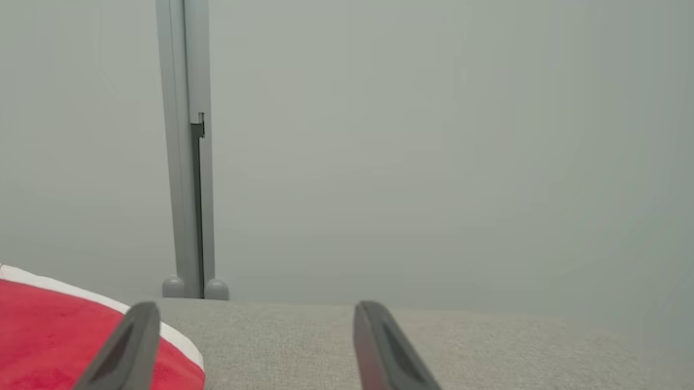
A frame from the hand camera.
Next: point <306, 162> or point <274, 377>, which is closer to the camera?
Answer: Point <274, 377>
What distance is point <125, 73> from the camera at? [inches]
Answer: About 25.5 inches
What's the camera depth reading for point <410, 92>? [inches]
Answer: About 27.1 inches
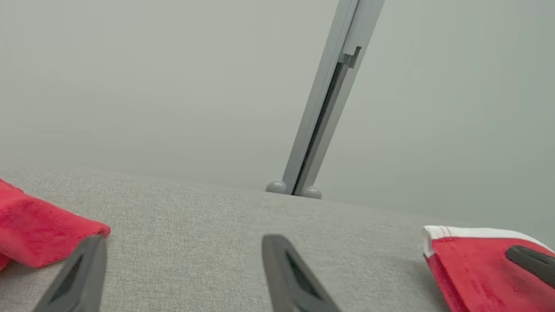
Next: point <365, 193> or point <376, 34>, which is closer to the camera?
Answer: Point <376, 34>
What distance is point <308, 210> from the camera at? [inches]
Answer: About 16.4 inches
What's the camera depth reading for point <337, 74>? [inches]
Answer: About 29.2 inches
